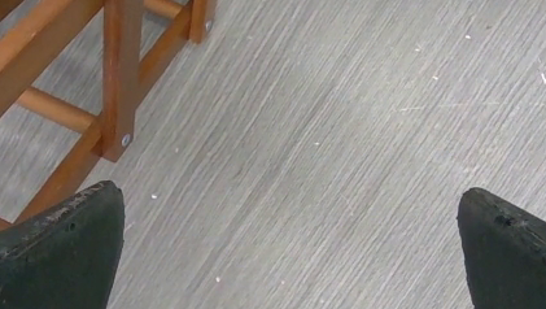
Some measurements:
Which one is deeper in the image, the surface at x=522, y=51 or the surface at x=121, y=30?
surface at x=522, y=51
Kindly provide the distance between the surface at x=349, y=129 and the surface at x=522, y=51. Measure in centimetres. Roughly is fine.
13
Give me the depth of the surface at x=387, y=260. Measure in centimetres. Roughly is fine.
39
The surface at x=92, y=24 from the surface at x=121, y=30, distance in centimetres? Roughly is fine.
17
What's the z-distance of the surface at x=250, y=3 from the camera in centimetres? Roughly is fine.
38
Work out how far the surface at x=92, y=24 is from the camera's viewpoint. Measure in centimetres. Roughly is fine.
39
